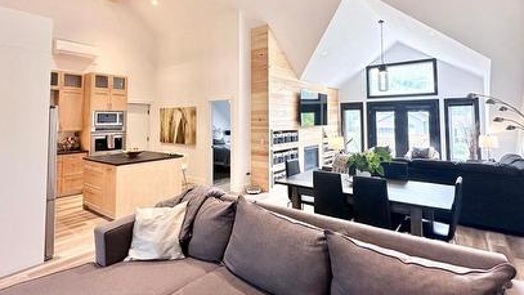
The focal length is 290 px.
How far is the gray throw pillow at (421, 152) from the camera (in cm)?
562.1
